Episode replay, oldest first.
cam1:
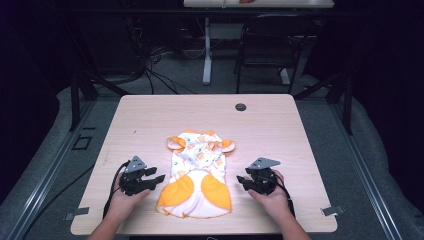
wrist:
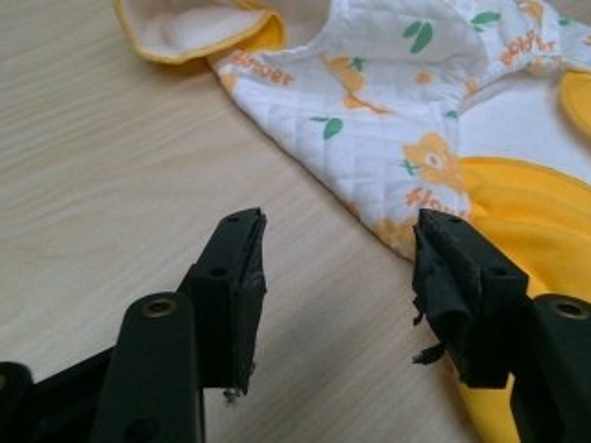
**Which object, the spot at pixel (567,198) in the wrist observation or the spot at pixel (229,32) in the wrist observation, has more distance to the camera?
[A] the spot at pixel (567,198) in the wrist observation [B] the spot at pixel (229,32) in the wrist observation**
[B]

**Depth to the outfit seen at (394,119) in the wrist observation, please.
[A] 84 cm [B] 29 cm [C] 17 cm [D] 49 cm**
[C]

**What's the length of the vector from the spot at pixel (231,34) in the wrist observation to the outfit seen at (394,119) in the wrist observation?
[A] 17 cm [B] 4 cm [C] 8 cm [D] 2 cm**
[C]

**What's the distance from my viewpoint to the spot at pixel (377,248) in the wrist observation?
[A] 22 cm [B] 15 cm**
[B]

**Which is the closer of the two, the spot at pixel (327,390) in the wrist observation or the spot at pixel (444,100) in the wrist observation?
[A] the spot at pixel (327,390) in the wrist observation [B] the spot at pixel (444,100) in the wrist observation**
[A]

